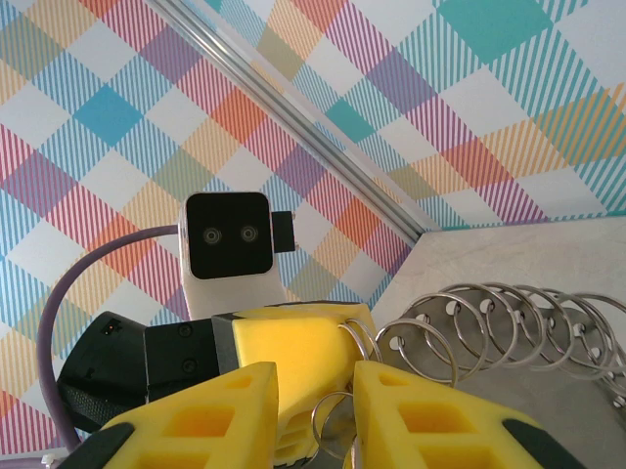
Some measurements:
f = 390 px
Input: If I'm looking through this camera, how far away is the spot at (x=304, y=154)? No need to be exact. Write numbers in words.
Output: eighty-five centimetres
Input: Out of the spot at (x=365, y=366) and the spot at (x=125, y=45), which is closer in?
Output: the spot at (x=365, y=366)
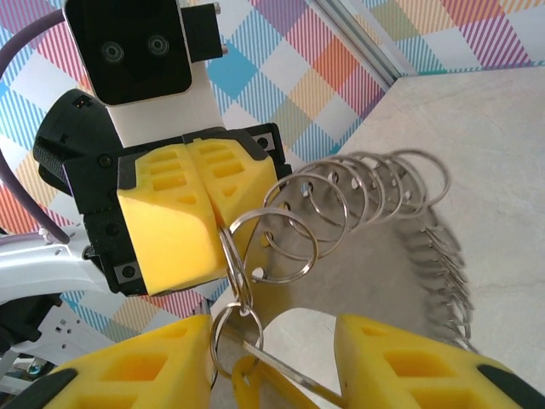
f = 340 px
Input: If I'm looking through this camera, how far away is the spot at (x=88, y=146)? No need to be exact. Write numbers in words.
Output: twenty-one centimetres
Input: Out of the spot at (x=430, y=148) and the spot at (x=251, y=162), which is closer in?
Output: the spot at (x=251, y=162)
